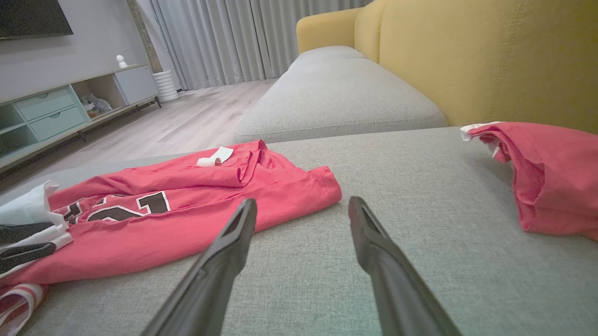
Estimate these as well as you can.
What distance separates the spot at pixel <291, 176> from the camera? 244 millimetres
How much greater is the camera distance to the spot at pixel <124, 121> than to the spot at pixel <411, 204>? 2210 millimetres
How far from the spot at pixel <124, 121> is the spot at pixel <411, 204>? 3053 millimetres
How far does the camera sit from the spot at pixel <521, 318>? 126 millimetres
